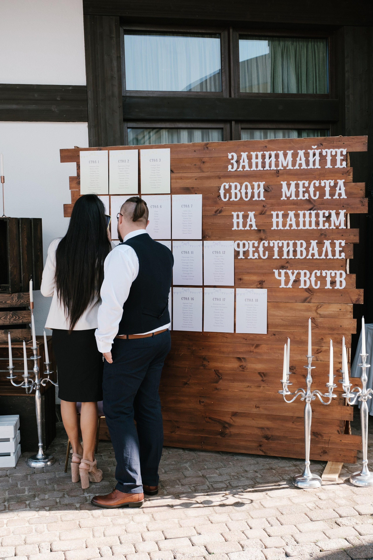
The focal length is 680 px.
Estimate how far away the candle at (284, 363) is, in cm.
402.4
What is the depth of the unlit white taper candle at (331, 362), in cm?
393.5
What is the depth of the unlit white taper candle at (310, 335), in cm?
407.7
